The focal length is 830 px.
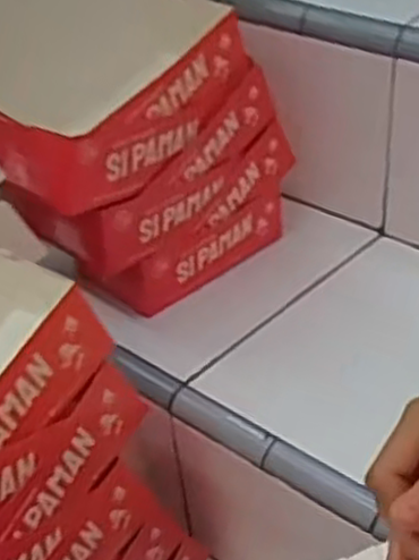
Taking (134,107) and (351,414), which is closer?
(134,107)

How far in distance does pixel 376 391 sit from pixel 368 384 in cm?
1.1

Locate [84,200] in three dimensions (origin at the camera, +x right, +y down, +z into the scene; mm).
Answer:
(-94, -58, 656)

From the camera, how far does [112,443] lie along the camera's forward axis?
0.538 meters

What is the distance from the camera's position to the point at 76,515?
0.527 m

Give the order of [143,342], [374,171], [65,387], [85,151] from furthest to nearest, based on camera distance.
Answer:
[374,171]
[143,342]
[85,151]
[65,387]

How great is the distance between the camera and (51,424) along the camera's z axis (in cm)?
49.9

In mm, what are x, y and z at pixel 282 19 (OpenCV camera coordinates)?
(68, -232, 801)

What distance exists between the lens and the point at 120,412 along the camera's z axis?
1.777 ft

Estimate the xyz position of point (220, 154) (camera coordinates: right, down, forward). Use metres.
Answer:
(0.010, -0.102, 0.721)

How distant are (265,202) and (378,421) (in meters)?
0.247

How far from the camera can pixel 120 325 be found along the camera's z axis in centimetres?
72.7

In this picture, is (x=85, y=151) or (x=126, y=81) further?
(x=126, y=81)

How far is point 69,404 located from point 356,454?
0.415 metres

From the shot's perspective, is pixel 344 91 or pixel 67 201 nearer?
pixel 67 201

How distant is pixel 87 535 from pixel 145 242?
260 mm

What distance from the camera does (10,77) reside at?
745 mm

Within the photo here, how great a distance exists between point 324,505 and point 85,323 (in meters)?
0.222

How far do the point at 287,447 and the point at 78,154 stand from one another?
0.859 feet

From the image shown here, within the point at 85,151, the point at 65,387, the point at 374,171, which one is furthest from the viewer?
the point at 374,171

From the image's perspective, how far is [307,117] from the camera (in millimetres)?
830

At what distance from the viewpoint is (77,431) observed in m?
0.516

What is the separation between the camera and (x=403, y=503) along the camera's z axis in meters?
0.397
